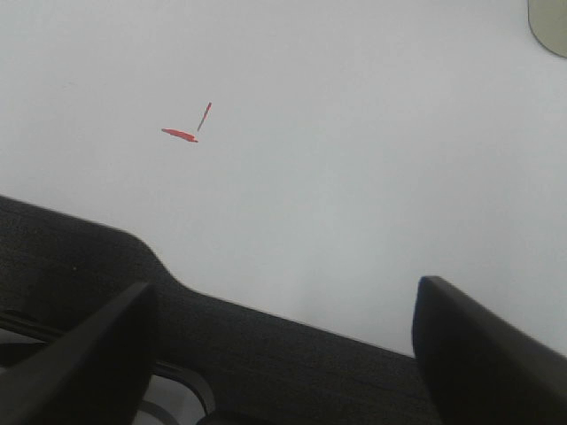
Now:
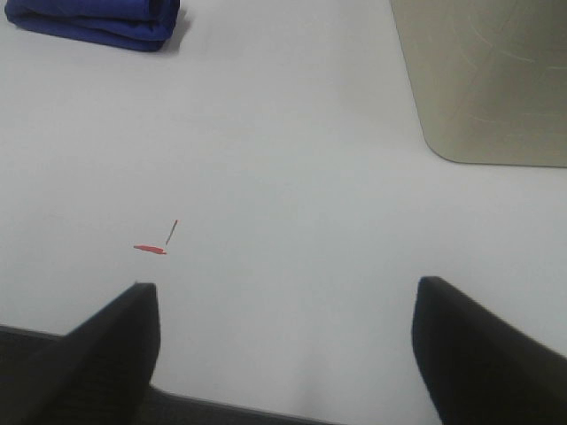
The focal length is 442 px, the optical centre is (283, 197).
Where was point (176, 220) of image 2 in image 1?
[209, 103]
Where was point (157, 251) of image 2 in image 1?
[187, 137]
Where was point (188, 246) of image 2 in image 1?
[222, 136]
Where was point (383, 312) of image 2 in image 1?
[434, 237]
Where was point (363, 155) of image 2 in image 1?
[446, 37]
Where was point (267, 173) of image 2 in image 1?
[322, 52]
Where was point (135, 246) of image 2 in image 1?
[162, 129]
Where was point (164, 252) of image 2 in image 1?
[195, 140]
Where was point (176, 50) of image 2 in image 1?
out of view
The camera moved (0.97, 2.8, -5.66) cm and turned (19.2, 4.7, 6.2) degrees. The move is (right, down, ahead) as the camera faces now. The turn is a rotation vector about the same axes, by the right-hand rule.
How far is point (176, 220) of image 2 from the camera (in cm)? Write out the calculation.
Same point in image 1: (209, 103)
Lens distortion: small
Without the rotation = (209, 103) rotated by (-19.2, -4.7, -6.2) degrees = (170, 263)
Disparity in y = 263 − 220 = 43 px
Pixels from centre = 263 − 197 = 66 px
Depth = (focal length × move down − pixels from centre × move ahead) / disparity = (442 × 2.8 − 66 × (-5.66)) / 43 = (1237.6 − (-373.56)) / 43 = 1611.16 / 43 = 37.5 cm
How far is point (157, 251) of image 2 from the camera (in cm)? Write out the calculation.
Same point in image 1: (187, 137)
Lens distortion: small
Without the rotation = (187, 137) rotated by (-19.2, -4.7, -6.2) degrees = (148, 300)
Disparity in y = 300 − 251 = 49 px
Pixels from centre = 300 − 197 = 103 px
Depth = (focal length × move down − pixels from centre × move ahead) / disparity = (442 × 2.8 − 103 × (-5.66)) / 49 = (1237.6 − (-582.98)) / 49 = 1820.58 / 49 = 37.2 cm
